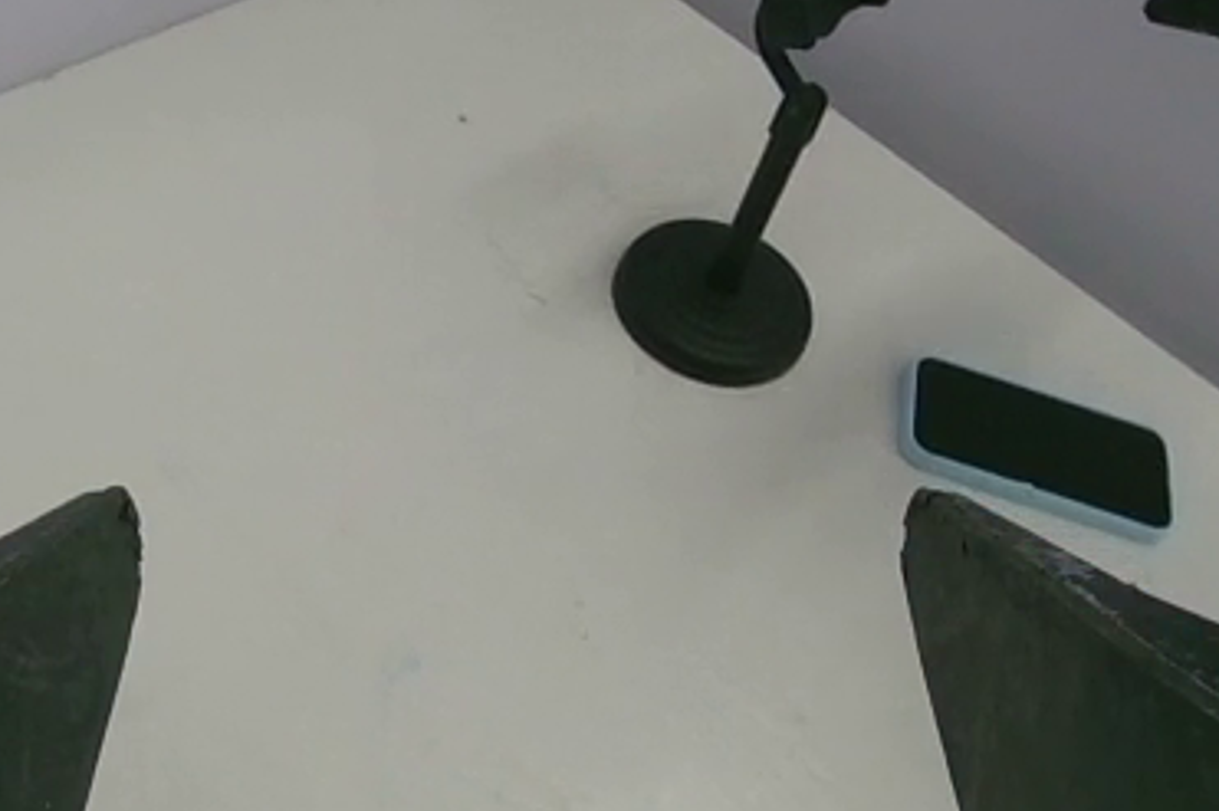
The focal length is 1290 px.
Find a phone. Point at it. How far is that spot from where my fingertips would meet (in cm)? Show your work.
Where the fingertips would meet: pixel (519, 520), depth ≈ 14.9 cm
Phone: pixel (997, 435), depth ≈ 68.7 cm
Forward = object depth - fingertip depth = 68.7 - 14.9 = 53.8 cm
Right of the fingertips ≈ 24.9 cm
Down from the fingertips ≈ 1.7 cm
Total distance = √(forward² + right² + down²) = √(53.8² + 24.9² + 1.7²) = 59.3 cm
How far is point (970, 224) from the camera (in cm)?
81.0
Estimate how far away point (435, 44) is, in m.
0.812
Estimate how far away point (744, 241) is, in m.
0.679
